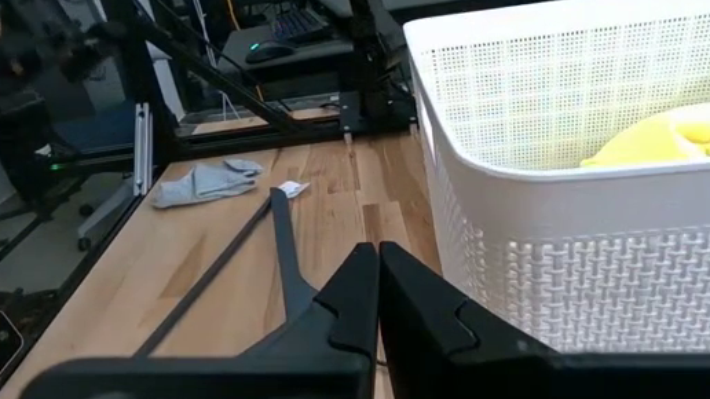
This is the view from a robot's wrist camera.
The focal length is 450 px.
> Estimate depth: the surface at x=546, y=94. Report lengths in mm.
Looks like 432 mm.
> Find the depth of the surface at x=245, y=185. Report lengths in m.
0.647 m from the camera.
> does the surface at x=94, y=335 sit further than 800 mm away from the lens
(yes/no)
no
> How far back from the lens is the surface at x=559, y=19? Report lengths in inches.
Depth: 15.3 in.
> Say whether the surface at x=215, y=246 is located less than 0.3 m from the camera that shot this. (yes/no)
no
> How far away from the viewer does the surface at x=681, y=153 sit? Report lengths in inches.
The surface at x=681, y=153 sits about 11.2 in away.
